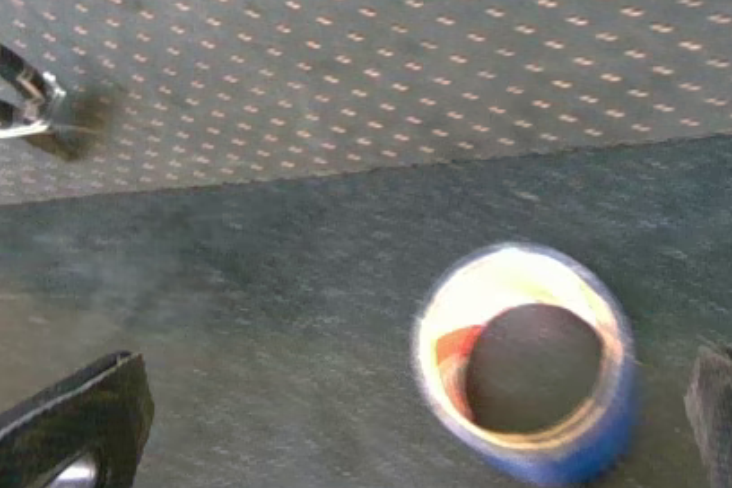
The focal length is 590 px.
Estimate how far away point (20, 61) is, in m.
0.327
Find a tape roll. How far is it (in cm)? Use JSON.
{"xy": [508, 275], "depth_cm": 28.6}
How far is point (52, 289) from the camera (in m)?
0.439
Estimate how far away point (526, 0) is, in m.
0.285
